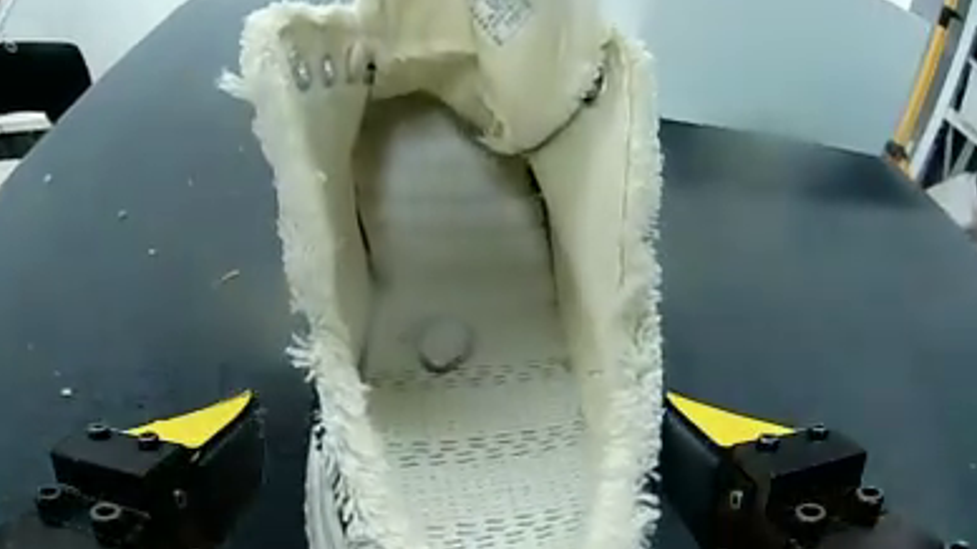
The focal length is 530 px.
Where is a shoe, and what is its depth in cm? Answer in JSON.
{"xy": [462, 381], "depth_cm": 14.7}
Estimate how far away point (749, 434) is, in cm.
8.2
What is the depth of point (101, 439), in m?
0.069
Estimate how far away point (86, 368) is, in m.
0.135
